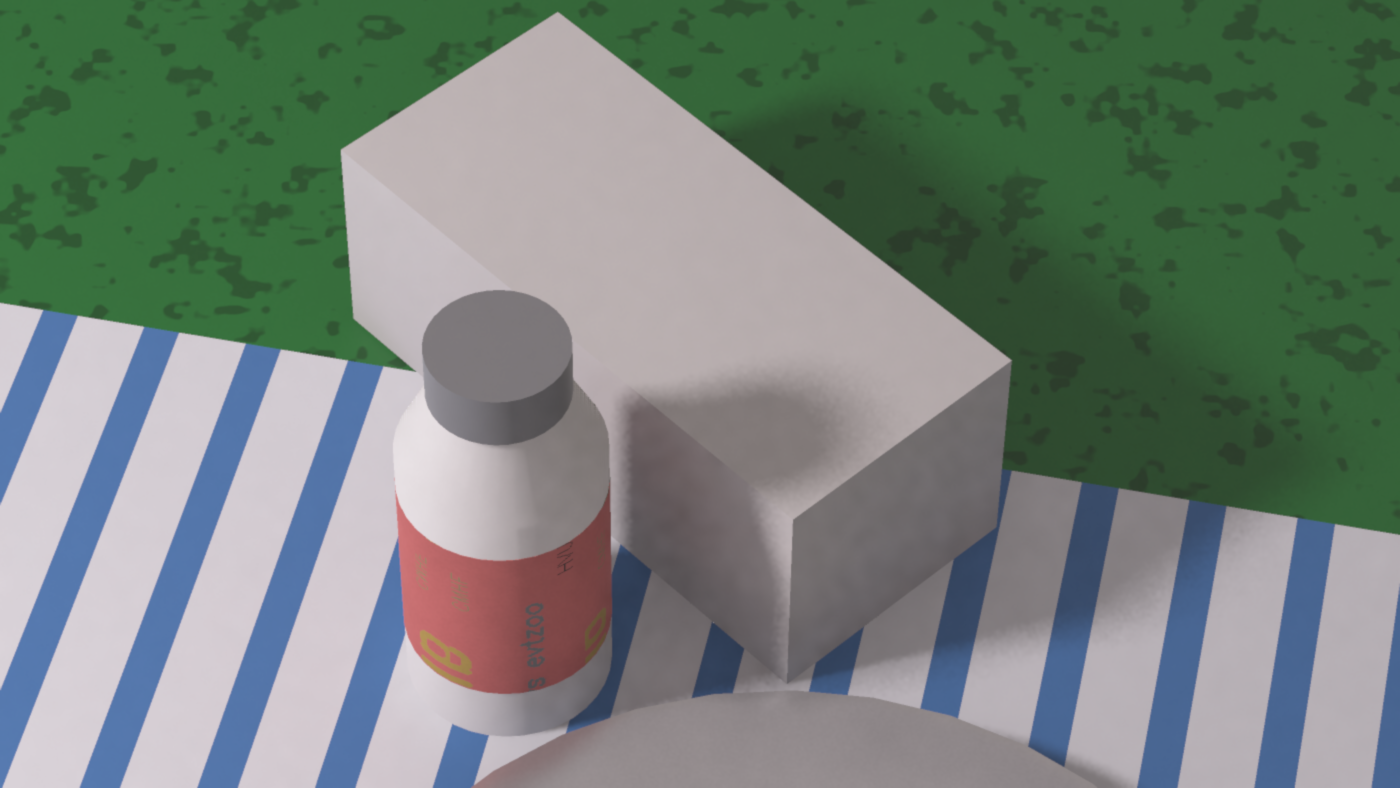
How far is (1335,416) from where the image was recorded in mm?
1008

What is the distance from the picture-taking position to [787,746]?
930 millimetres

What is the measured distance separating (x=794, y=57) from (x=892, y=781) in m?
0.227

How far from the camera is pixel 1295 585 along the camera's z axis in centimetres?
97.5

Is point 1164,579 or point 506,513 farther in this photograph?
point 1164,579

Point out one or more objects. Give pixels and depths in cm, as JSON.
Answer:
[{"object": "block", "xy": [693, 337], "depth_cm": 94.7}]

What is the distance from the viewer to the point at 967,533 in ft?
3.204

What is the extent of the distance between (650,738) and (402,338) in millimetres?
130

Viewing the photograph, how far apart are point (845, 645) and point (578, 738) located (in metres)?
0.069

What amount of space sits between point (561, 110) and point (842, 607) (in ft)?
0.428

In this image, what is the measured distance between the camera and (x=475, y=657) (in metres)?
0.927

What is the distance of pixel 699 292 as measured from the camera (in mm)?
955

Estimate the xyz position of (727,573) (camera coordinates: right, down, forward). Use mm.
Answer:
(6, 38, 949)

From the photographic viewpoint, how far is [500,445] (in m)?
0.886

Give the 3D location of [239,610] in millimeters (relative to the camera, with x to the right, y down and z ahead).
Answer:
(-100, 47, 968)

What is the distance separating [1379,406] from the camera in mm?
1010

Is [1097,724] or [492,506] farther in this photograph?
[1097,724]
